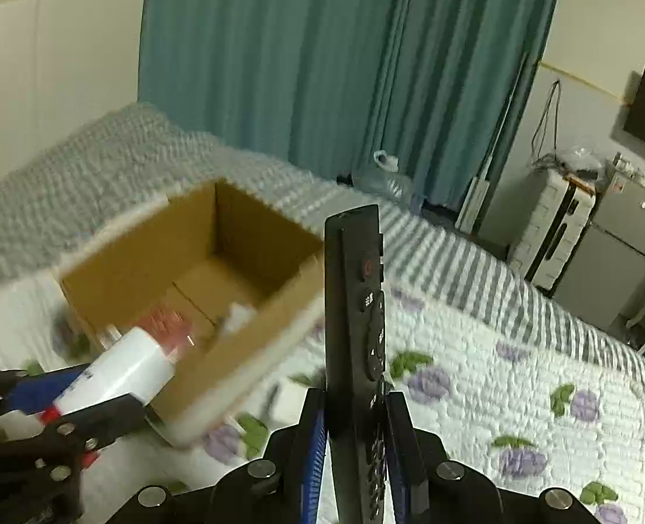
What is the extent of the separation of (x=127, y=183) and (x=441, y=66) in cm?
200.1

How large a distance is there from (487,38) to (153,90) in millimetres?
1759

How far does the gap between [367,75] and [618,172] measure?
4.978 ft

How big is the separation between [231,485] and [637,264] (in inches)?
76.06

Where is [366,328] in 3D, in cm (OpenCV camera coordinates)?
(1.3, 1.9, 10.4)

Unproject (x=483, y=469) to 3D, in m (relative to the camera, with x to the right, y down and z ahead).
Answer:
(0.149, 0.193, 0.273)

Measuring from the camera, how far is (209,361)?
244 millimetres

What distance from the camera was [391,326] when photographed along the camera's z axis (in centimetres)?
38.6

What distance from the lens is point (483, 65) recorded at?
1.74 meters

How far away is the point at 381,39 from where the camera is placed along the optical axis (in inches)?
76.23

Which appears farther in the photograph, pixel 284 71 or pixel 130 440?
pixel 284 71

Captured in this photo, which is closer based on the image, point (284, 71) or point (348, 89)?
point (284, 71)

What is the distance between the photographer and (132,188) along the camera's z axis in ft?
1.68

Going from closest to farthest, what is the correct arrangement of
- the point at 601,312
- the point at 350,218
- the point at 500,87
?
the point at 350,218 → the point at 601,312 → the point at 500,87

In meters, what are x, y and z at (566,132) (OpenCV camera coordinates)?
(1.291, -0.759, 1.544)

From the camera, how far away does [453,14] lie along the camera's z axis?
168.4 centimetres

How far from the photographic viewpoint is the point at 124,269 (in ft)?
1.16

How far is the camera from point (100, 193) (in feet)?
1.60

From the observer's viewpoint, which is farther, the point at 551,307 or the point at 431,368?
the point at 551,307

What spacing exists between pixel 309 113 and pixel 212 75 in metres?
0.65

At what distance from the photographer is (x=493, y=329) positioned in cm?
39.4

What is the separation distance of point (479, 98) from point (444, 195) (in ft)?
2.25

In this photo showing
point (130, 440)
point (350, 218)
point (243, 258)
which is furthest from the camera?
point (243, 258)
